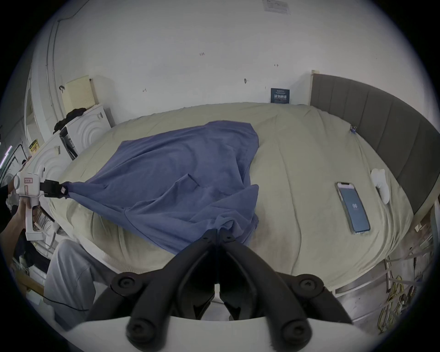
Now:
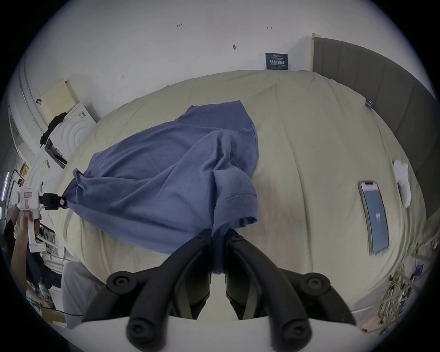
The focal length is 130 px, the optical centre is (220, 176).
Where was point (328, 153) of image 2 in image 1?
[310, 163]
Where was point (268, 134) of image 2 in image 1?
[266, 150]
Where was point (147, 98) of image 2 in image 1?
[165, 115]
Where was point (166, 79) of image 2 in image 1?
[183, 101]
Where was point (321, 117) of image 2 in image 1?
[308, 141]
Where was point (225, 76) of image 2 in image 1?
[235, 106]
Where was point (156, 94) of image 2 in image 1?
[174, 112]
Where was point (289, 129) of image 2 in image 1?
[281, 147]
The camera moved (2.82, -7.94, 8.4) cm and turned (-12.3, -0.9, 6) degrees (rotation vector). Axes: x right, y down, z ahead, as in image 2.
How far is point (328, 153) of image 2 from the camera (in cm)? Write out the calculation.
Same point in image 1: (310, 163)
Lens distortion: too large to triangulate
Depth by eye ≈ 20.3 cm
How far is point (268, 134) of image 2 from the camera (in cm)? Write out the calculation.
Same point in image 1: (266, 150)
Lens distortion: small
Corrected for the turn = (266, 150) rotated by (12.3, 0.9, -6) degrees = (267, 114)
Disparity in y = 114 - 134 = -20 px
Pixels from centre = 114 - 176 = -62 px
Depth = (focal length · move down - pixels from centre · move ahead) / disparity = (130 · (-7.94) - (-62) · 8.4) / (-20) = (-1032.2 - (-520.8)) / (-20) = -511.4 / (-20) = 25.6 cm
